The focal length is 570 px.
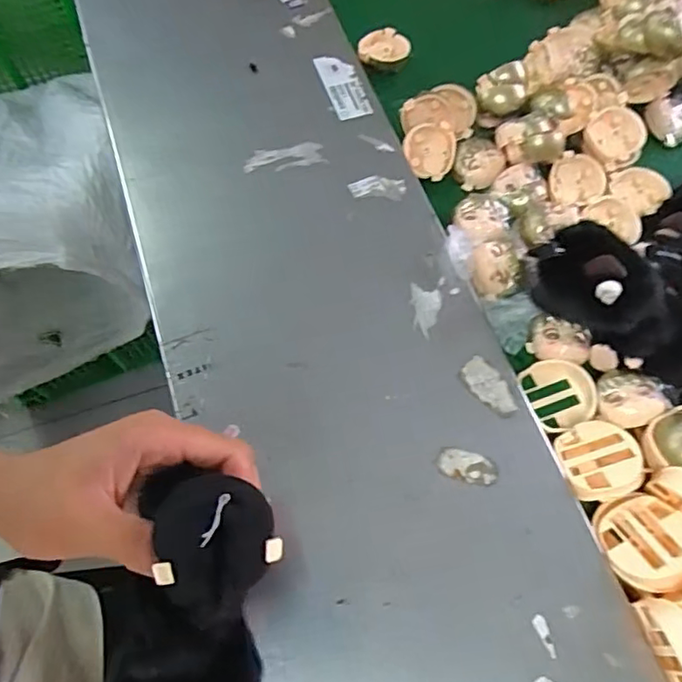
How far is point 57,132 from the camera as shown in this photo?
2.695ft

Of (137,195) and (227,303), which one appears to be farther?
(137,195)

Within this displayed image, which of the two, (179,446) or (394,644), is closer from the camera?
(179,446)

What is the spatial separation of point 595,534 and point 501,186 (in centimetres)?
29.1

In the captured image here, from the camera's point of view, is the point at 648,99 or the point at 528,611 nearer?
the point at 528,611

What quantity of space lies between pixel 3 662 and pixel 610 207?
0.600m

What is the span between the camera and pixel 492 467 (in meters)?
0.390

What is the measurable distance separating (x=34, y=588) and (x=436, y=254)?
43.2cm

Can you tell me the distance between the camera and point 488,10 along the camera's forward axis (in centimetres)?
64.0

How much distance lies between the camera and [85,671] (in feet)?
1.418

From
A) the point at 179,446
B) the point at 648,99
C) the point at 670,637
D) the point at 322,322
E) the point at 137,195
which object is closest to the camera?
the point at 179,446

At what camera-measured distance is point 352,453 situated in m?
0.393

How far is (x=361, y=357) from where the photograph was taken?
1.381 ft

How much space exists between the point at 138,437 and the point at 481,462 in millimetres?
231

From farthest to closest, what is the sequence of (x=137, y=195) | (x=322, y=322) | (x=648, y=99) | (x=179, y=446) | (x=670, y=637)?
1. (x=648, y=99)
2. (x=137, y=195)
3. (x=322, y=322)
4. (x=670, y=637)
5. (x=179, y=446)

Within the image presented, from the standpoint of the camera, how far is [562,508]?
1.241 ft

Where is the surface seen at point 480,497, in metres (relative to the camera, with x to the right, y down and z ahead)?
(0.094, 0.105, 0.383)

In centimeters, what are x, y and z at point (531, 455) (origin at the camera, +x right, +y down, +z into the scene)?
(13.1, 7.9, 39.0)

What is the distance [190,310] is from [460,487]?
23.5 cm

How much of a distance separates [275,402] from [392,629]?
16.4cm

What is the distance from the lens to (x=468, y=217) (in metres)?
0.484

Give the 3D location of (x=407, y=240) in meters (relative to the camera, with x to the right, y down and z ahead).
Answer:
(0.054, -0.081, 0.458)

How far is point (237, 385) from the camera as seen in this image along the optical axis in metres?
0.409
